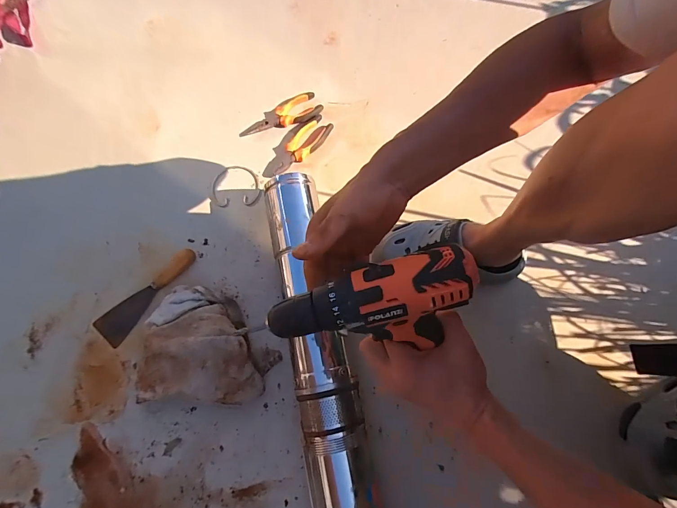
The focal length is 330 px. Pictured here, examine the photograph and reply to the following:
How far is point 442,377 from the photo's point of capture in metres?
0.308

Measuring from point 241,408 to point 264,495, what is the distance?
123 mm

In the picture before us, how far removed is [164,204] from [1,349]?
336 mm

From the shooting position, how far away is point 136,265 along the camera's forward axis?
23.03 inches

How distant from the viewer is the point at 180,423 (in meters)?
0.513

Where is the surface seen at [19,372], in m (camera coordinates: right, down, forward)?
(-0.501, 0.185, 0.523)

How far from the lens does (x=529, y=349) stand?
22.31 inches

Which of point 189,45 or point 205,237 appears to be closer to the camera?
point 205,237

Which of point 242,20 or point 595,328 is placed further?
point 242,20

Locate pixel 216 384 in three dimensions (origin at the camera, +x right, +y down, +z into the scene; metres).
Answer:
(-0.177, 0.191, 0.486)

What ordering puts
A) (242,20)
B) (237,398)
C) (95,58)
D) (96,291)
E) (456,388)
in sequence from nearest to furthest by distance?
(456,388) < (237,398) < (96,291) < (95,58) < (242,20)

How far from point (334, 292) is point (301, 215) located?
26.7 centimetres

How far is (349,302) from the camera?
0.275 meters

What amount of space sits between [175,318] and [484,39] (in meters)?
0.898

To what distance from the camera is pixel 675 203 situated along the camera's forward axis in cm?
23.4

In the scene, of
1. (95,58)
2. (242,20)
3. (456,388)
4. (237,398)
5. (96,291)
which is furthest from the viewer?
(242,20)

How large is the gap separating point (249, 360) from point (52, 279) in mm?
383

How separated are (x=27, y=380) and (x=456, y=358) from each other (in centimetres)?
63.7

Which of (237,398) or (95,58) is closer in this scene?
(237,398)

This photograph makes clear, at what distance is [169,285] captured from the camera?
566mm

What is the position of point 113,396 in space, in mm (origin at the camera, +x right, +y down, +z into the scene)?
(-351, 222, 520)

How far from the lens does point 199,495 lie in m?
0.485

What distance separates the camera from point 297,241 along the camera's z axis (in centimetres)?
52.1
